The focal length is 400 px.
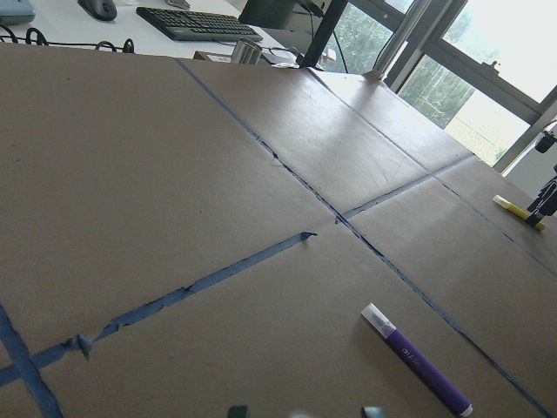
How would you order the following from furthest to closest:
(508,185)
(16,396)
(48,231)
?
(508,185), (48,231), (16,396)

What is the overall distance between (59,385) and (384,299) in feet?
1.093

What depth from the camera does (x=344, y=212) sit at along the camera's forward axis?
566 mm

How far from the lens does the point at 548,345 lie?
0.554 m

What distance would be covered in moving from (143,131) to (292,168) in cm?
21.4

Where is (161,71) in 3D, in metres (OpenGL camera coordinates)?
(-0.182, 0.216, -0.627)

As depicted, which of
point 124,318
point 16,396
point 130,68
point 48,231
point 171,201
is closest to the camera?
point 16,396

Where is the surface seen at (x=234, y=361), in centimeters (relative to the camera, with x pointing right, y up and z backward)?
(-3.4, -11.7, -31.3)

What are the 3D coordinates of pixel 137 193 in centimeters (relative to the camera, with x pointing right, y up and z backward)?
(-14.0, 1.7, -40.2)

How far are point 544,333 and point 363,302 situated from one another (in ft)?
1.069

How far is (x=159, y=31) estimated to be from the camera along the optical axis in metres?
1.027

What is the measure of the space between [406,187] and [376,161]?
0.075m

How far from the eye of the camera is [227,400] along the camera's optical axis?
0.944ft

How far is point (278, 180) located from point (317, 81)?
0.525 m

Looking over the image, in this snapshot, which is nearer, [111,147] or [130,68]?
[111,147]

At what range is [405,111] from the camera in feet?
3.820

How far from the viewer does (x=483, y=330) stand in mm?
508

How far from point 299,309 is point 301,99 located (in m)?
0.549

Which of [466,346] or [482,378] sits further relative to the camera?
[466,346]

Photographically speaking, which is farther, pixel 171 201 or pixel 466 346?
pixel 466 346

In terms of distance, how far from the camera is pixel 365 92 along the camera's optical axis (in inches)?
44.08

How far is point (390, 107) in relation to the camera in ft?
3.672

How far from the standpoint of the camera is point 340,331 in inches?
15.37
